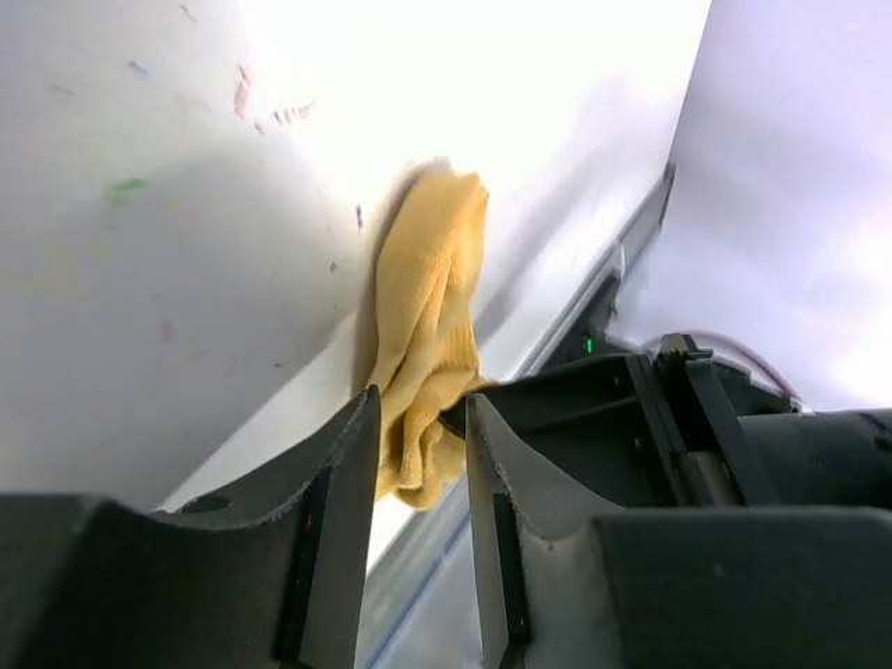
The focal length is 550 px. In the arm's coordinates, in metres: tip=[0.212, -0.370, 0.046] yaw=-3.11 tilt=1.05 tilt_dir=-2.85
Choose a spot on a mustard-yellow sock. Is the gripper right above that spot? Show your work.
Mustard-yellow sock: pixel (432, 251)
Where the gripper would land: (322, 358)
Offset right in the picture ≈ 0.031 m
Offset up in the picture ≈ 0.027 m
Picture right, in the arm's axes = (cos(yaw), sin(yaw)) = (cos(-3.11), sin(-3.11)) = (-1.000, -0.032)
Picture up, in the arm's axes = (-sin(yaw), cos(yaw)) = (0.032, -1.000)
Move = offset right · picture right + offset up · picture up = 0.031 · (-1.000, -0.032) + 0.027 · (0.032, -1.000) = (-0.030, -0.028) m
Target = tip + move = (0.212, -0.370) + (-0.030, -0.028) = (0.182, -0.398) m
Distance to move = √((-0.030)² + (-0.028)²) = 0.041 m
Lined up (within 0.02 m)? 0.041 ≥ 0.02, so no
